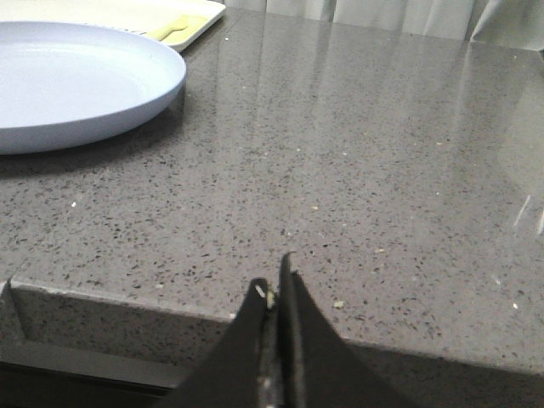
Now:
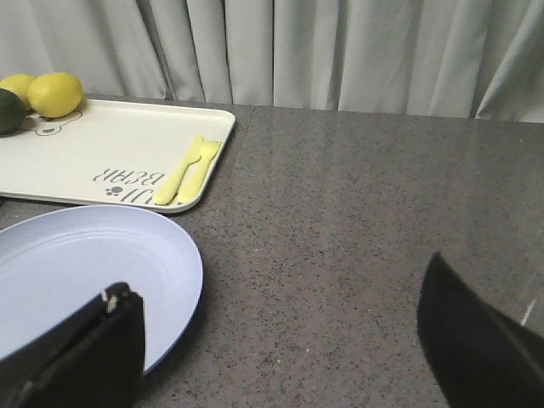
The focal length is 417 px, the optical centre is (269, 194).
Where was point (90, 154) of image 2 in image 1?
[66, 12]
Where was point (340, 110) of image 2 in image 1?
[334, 21]
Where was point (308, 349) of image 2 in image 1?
[299, 150]
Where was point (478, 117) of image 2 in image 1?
[472, 40]
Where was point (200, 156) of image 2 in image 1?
[185, 26]
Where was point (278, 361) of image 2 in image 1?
[265, 154]
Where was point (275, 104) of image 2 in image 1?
[268, 10]
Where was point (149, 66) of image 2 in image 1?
out of view
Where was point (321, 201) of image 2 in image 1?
[314, 68]
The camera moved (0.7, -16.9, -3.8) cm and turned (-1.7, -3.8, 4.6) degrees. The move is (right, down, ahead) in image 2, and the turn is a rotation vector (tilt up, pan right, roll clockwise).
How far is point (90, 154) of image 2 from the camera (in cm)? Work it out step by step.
Same point in image 1: (66, 12)
Lens distortion: small
Corrected for the turn = (66, 12) rotated by (1.7, 3.8, -4.6) degrees = (83, 19)
Parallax in y = 19 - 154 = -135 px
Pixels from centre = 19 - 194 = -175 px
Depth = (focal length * move down - pixels from centre * move ahead) / parallax = (417 * (-16.9) - (-175) * (-3.8)) / (-135) = (-7047.3 - 665) / (-135) = -7712.3 / (-135) = 57.1 cm
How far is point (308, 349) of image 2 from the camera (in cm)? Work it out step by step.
Same point in image 1: (299, 150)
Lens distortion: small
Corrected for the turn = (299, 150) rotated by (1.7, 3.8, -4.6) degrees = (323, 134)
Parallax in y = 134 - 349 = -215 px
Pixels from centre = 134 - 194 = -60 px
Depth = (focal length * move down - pixels from centre * move ahead) / parallax = (417 * (-16.9) - (-60) * (-3.8)) / (-215) = (-7047.3 - 228) / (-215) = -7275.3 / (-215) = 33.8 cm
